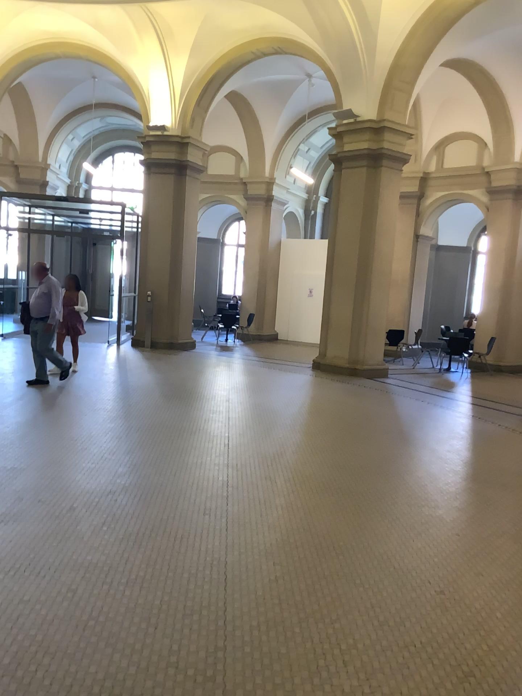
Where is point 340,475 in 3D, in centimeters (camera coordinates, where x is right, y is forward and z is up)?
(67, 489, -114)

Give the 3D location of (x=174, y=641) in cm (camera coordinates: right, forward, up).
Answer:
(-38, 254, -132)

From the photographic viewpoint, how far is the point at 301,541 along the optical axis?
362cm

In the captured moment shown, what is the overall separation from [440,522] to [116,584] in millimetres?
2294

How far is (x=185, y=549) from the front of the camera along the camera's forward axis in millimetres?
3416

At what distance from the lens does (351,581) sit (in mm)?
3154

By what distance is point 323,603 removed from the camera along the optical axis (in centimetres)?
292

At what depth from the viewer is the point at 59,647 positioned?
2.45 m

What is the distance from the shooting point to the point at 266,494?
14.3 ft

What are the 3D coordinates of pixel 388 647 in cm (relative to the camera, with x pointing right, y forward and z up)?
(58, 261, -138)

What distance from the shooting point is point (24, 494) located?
160 inches

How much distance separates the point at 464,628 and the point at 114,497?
2.44 metres

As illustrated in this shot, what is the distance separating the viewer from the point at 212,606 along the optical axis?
284 cm

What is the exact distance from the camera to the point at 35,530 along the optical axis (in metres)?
3.53
